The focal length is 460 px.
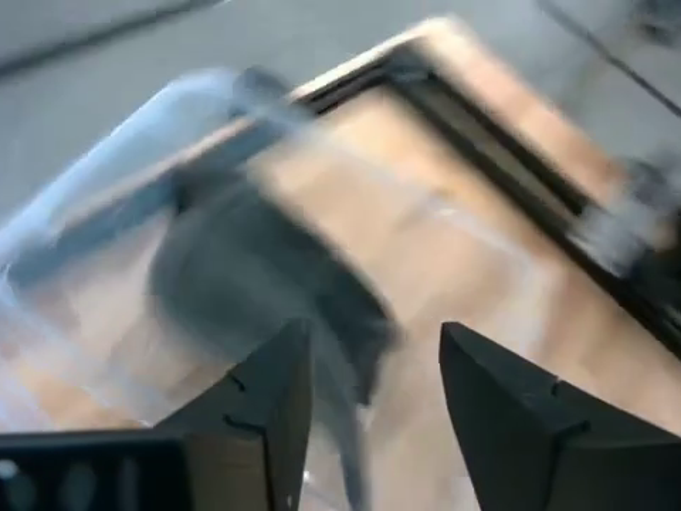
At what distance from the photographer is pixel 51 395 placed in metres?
0.322

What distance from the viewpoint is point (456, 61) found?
570mm

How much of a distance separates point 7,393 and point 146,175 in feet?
0.635

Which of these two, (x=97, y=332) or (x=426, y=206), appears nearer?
(x=97, y=332)

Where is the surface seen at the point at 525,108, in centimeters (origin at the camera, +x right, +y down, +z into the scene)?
(22.6, -17.9, 55.9)

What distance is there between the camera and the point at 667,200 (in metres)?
0.479

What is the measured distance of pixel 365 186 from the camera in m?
0.472

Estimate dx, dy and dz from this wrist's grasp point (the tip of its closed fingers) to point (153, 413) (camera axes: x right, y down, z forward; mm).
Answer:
(-146, 94, 221)

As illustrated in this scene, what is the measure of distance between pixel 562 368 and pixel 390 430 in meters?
0.184

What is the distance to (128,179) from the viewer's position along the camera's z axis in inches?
15.25

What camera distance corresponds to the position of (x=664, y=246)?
0.426 m

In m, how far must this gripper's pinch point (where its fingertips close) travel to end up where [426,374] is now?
0.307

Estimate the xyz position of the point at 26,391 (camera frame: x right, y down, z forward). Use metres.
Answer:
(-0.221, 0.096, 0.320)

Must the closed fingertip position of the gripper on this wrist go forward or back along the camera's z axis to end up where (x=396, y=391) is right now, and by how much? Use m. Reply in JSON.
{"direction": "forward", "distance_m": 0.275}

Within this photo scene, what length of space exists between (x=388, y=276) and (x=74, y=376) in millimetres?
267

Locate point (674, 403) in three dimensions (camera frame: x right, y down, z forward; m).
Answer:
(0.322, 0.143, 0.436)

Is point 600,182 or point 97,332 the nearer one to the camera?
point 97,332

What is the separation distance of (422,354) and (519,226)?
192 millimetres

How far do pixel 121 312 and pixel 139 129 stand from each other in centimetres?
16.5

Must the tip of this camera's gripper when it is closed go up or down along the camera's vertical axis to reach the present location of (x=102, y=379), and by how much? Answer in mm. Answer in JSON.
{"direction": "down", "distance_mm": 71}

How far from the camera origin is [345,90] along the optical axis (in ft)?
1.662

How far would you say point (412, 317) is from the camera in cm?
41.7

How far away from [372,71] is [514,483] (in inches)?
20.25

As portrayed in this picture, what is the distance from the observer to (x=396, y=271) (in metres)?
0.435
